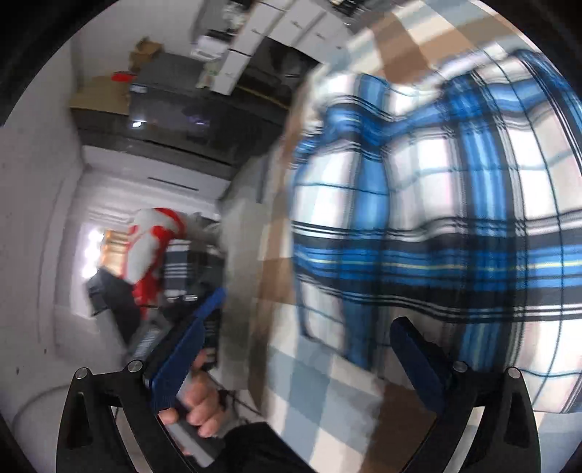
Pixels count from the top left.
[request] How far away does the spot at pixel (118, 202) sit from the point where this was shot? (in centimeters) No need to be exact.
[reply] 218 cm
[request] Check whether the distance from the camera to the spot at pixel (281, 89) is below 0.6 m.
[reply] no
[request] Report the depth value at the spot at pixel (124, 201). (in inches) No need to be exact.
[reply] 87 in
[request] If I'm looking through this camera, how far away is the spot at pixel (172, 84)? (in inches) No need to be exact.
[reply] 42 in
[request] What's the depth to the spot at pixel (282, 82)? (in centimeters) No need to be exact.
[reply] 120 cm
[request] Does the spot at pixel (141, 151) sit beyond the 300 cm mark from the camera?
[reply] no
